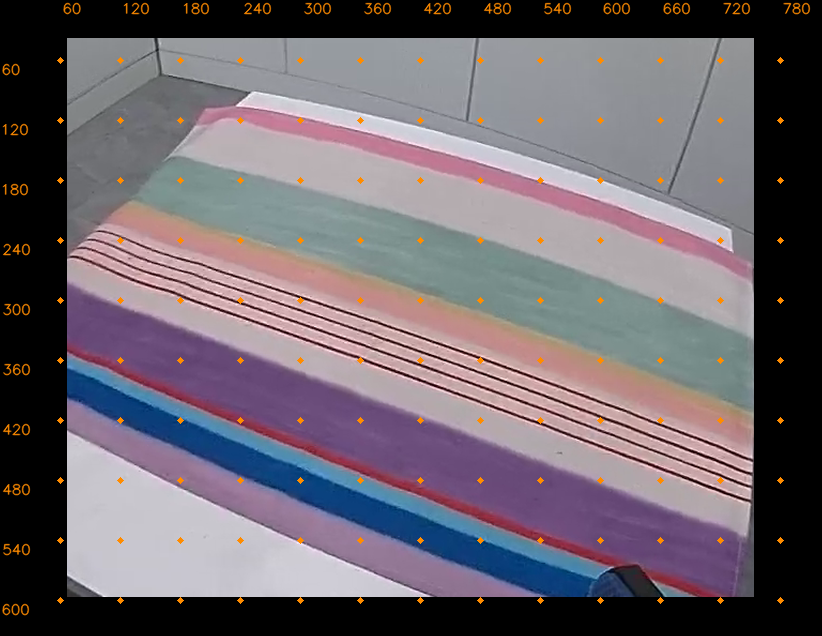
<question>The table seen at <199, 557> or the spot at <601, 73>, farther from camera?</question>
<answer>spot at <601, 73></answer>
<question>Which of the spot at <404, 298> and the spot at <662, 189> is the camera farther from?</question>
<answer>spot at <662, 189></answer>
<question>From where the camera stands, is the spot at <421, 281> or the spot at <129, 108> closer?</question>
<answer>spot at <421, 281></answer>
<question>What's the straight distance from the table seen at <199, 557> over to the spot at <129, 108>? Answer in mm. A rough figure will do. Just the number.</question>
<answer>1538</answer>
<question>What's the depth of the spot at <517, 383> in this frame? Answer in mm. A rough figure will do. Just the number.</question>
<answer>460</answer>
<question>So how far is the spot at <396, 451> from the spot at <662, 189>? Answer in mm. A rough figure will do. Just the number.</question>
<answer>1147</answer>
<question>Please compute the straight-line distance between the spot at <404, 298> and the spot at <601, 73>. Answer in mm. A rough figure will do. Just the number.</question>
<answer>961</answer>
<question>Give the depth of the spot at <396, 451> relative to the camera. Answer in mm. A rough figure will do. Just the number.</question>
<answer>412</answer>
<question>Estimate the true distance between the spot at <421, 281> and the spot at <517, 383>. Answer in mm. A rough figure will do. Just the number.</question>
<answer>117</answer>
